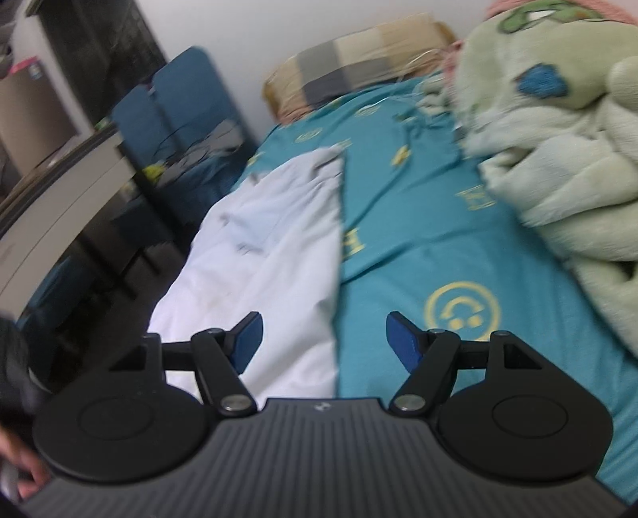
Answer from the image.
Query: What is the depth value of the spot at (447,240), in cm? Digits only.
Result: 33.6
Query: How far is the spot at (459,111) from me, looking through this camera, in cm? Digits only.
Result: 39.6
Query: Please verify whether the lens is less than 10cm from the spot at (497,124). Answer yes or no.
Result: No.
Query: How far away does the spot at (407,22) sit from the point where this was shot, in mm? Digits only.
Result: 851
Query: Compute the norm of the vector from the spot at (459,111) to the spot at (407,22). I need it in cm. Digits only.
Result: 78.6
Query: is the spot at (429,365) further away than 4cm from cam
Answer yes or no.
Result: Yes.
